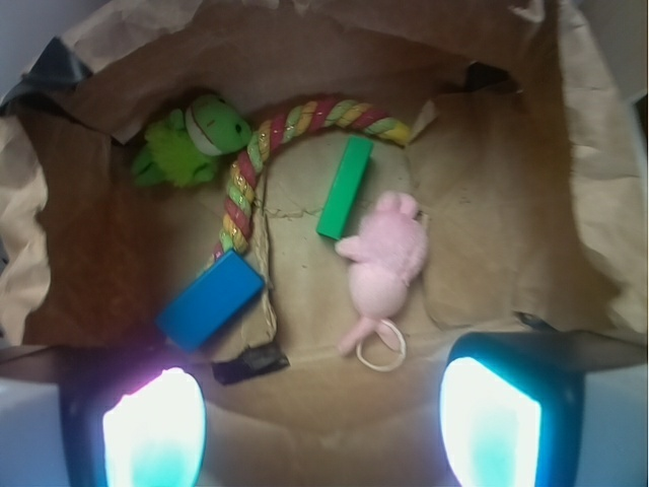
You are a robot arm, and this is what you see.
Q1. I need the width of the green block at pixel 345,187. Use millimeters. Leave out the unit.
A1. 16

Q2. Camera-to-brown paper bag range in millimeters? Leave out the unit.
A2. 211

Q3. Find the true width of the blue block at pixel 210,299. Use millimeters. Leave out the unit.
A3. 32

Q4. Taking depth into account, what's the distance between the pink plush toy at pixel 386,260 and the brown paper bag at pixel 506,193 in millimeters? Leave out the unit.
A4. 97

